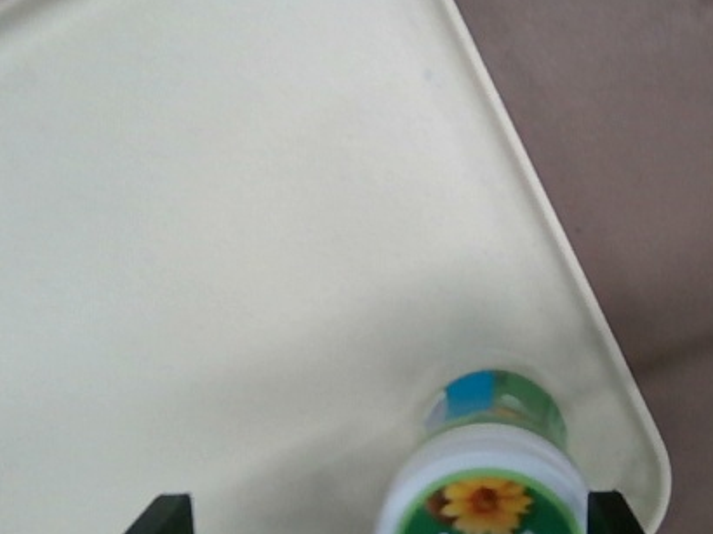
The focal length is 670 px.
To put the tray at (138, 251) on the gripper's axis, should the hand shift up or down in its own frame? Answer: Up
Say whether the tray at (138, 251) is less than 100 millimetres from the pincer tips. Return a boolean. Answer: False
